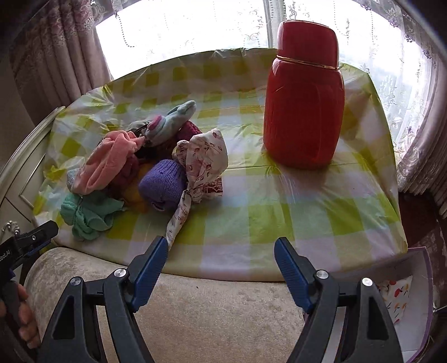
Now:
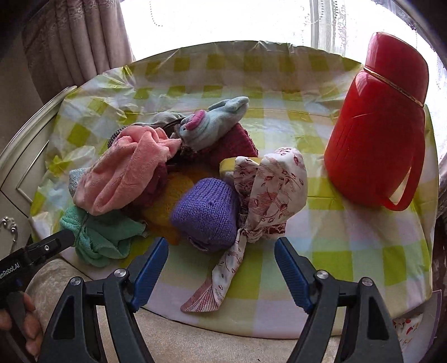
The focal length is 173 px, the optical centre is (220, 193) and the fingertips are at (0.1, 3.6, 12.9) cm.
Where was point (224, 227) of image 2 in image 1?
[170, 187]
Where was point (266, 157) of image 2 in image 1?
[194, 136]
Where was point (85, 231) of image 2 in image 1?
[80, 210]
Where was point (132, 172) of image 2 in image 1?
[111, 159]
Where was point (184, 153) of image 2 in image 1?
[147, 145]
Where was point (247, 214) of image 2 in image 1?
[189, 179]
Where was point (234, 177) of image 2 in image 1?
[177, 155]
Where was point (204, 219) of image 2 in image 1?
[156, 182]
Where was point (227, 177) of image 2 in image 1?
[175, 157]
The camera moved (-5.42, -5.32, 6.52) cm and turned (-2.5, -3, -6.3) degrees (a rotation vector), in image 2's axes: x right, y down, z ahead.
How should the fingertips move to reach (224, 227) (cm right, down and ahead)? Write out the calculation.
In image 1: (170, 187)
Lens distortion: small
With the camera's turn undone = (170, 187) rotated by (2.5, 3, 6.3) degrees = (181, 175)
Shift in y = 175 - 227 = -52 px
Pixels from centre = 175 - 193 = -18 px
Depth = (focal length * move down - pixels from centre * move ahead) / shift = (173 * (-5.32) - (-18) * 6.52) / (-52) = (-920.36 - (-117.36)) / (-52) = -803 / (-52) = 15.4 cm
Right of the camera = (x - centre x) * depth / focal length = (224 - 220) * 15.4 / 173 = 0.4 cm
Down from the camera = (y - centre y) * depth / focal length = (227 - 193) * 15.4 / 173 = 3.0 cm
From the fingertips = (right, down, depth) - fingertips = (0.4, 3.0, 15.4) - (0.1, 3.6, 12.9) = (0.3, -0.6, 2.5) cm
Would closing now pinch that exact spot? no
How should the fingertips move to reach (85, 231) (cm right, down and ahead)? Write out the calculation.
In image 1: (80, 210)
Lens distortion: too large to triangulate
Estimated depth ≈ 16.0 cm
Right of the camera ≈ -16.5 cm
Down from the camera ≈ 4.8 cm
From the fingertips = (right, down, depth) - fingertips = (-16.5, 4.8, 16.0) - (0.1, 3.6, 12.9) = (-16.6, 1.2, 3.1) cm
Would closing now pinch that exact spot? no
